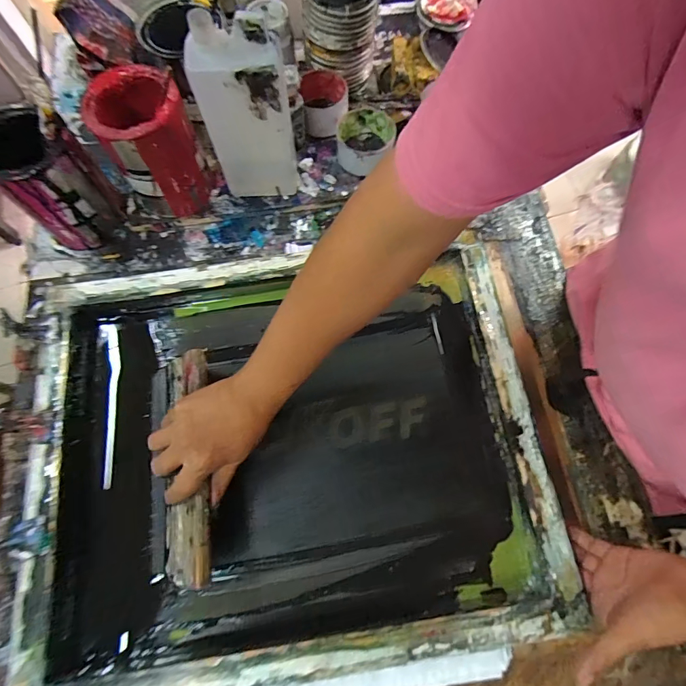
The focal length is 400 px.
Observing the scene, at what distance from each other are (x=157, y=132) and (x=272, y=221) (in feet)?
0.59

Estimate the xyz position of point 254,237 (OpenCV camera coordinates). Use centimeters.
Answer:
(-12.7, -15.2, 57.7)

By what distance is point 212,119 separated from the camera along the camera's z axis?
1.498 feet

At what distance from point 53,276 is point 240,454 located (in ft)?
1.29

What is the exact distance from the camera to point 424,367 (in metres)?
0.51

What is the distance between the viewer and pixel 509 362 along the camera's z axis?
47.3 centimetres

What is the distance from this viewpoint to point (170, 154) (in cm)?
48.4

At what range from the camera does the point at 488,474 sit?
1.553ft

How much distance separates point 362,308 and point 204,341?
267mm

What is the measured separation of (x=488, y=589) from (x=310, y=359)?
314 millimetres

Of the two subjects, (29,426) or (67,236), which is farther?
(67,236)

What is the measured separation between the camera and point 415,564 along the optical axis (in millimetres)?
445

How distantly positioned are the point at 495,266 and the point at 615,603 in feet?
1.33

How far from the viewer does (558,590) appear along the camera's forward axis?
401mm

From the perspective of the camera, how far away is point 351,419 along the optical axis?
491 mm

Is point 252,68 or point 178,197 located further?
point 178,197

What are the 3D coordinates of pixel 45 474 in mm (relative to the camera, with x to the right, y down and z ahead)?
(-326, 144, 441)

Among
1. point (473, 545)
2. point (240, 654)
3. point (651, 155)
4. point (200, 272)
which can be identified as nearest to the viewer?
point (651, 155)

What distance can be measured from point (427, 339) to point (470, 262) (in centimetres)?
11.1

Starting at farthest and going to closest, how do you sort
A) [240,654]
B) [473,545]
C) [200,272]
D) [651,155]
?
[200,272] > [473,545] > [240,654] > [651,155]

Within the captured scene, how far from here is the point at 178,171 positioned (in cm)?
50.7

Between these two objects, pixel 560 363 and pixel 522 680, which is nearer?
pixel 522 680

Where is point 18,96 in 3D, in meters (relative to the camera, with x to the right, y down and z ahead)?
(-1.411, -1.071, 1.748)
